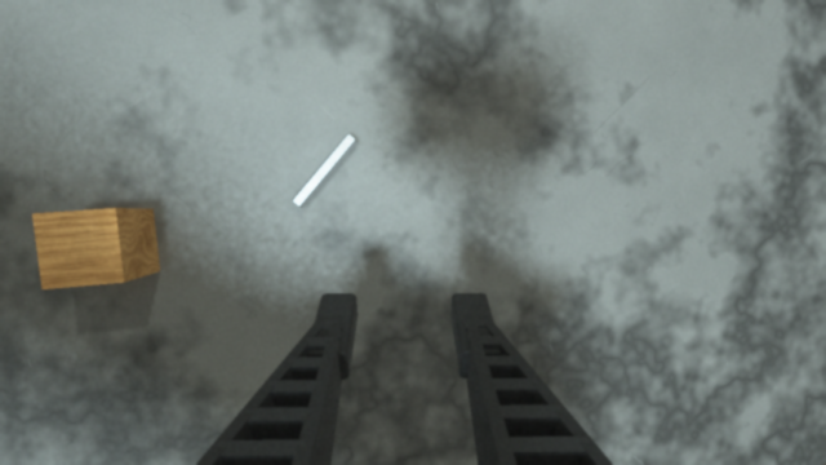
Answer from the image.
Which way must you shift to be aligned with the cube: left or right?
Left
Gripper-frame vertical error to the driver bit? Roughly is fine. Don't use digits.
Up: two centimetres
Figure out the distance from the fingertips to point (x=411, y=299). Roughly is fine. Don't use digits.
Six centimetres
How far is point (x=431, y=211) in front of your fingers, counting only the direction they point? Roughly is fine. Don't use digits.
Seven centimetres
From the hand camera, give point (x=249, y=195)'s vertical offset from the gripper centerline. Roughly is fine. Don't use digits.
Up: one centimetre
After a 5 centimetres push forward along its pointing axis, is the end effector still shy of the cube?
Nope
distance left right from fingers to the driver bit? Roughly is fine. Don't use digits.
Left: three centimetres
How far away along the pointing direction is the driver bit from the gripper fingertips? Roughly is fine. Don't use digits.
Six centimetres
